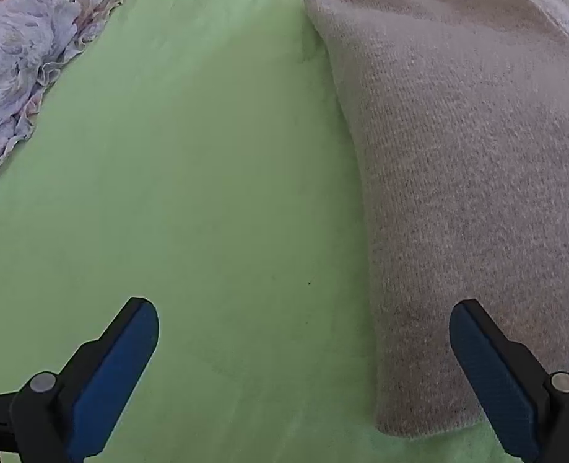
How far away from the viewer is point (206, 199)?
239mm

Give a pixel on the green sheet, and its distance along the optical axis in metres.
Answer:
(200,163), 0.254 metres

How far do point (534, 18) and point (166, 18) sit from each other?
35.5 centimetres

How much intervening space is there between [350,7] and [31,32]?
347mm

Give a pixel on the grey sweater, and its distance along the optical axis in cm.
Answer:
[515, 201], 14.0 cm

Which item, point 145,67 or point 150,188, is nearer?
point 150,188

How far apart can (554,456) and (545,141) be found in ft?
0.48

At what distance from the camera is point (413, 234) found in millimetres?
149

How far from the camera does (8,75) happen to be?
31.2 cm

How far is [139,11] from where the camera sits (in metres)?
0.38

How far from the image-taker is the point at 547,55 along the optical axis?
17.6cm

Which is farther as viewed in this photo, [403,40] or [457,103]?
[403,40]

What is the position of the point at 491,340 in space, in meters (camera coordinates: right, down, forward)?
(0.053, 0.030, 0.087)

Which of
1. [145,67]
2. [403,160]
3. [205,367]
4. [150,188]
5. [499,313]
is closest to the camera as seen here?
[499,313]

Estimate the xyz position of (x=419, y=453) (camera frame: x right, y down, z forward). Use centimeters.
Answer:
(5.8, 10.0, 14.3)

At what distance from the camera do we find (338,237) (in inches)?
8.08

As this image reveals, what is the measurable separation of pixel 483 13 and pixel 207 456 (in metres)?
0.33

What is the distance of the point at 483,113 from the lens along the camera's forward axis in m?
0.15

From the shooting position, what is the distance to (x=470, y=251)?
0.14 m
